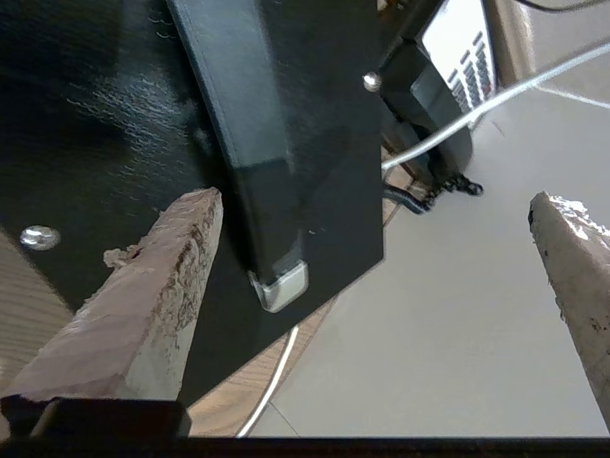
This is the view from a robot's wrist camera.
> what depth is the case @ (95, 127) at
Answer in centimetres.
Roughly 14.0 cm
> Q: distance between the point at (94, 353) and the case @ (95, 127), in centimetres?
Roughly 9.3 cm
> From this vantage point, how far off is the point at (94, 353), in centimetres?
Roughly 7.2 cm
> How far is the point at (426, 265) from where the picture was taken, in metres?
Roughly 0.502 m
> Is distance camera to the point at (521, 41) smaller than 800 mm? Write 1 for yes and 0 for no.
1
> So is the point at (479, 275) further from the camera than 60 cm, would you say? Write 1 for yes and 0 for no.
0
